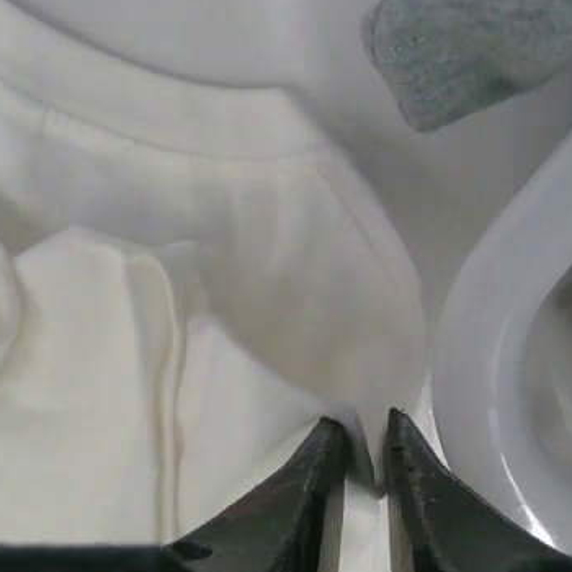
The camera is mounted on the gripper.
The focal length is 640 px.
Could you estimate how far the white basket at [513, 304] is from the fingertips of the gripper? Looks like 2.5 inches.
